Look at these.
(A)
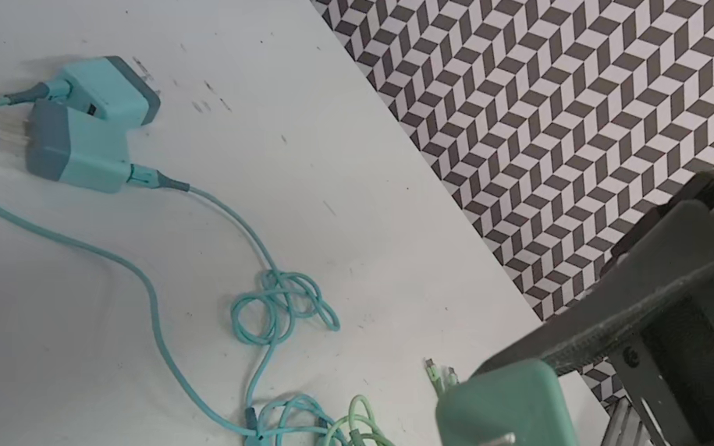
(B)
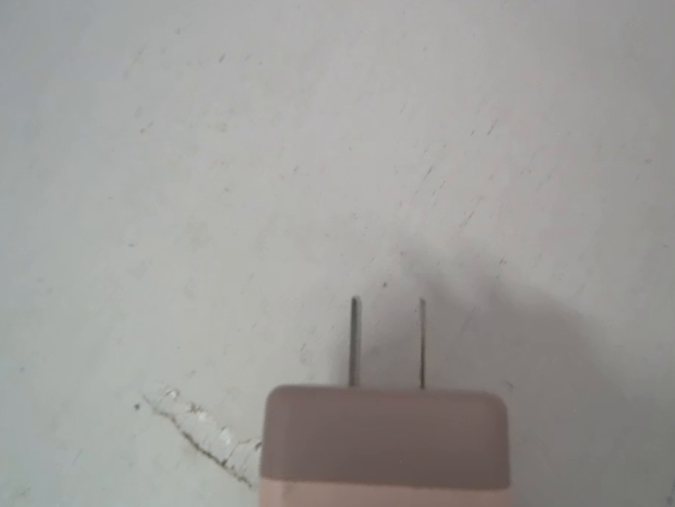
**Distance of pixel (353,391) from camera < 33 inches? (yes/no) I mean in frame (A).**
Yes

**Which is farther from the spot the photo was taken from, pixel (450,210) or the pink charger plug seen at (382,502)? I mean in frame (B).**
Farther: pixel (450,210)

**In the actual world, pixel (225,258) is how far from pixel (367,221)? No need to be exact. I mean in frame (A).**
About 7 inches apart.

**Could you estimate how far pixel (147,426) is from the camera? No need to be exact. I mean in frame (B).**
Maybe 5 inches.

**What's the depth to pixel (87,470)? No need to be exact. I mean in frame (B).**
Its depth is about 5 inches.

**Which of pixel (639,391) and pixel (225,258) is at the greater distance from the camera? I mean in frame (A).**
Pixel (225,258) is further.

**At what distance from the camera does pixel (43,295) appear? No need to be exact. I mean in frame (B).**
Looks like 5 inches.

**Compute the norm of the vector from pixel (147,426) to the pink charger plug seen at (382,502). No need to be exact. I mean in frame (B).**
Looks like 3 inches.

